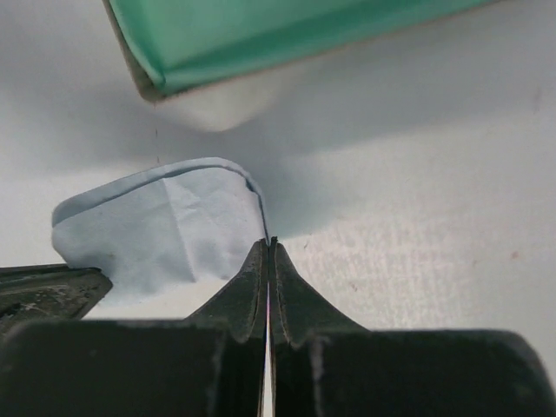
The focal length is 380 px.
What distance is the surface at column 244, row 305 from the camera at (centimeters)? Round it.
approximately 8 cm
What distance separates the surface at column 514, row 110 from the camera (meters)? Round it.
approximately 0.14 m
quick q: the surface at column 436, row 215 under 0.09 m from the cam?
nope
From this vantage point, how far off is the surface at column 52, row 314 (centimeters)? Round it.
approximately 16 cm
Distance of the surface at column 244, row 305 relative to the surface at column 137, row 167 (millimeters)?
approximately 150 mm
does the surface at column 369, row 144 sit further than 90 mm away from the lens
yep
